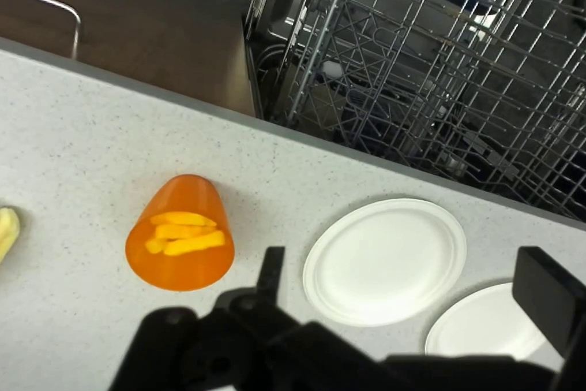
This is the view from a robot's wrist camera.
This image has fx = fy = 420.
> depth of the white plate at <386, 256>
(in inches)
18.2 in
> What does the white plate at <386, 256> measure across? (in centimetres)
18.2 cm
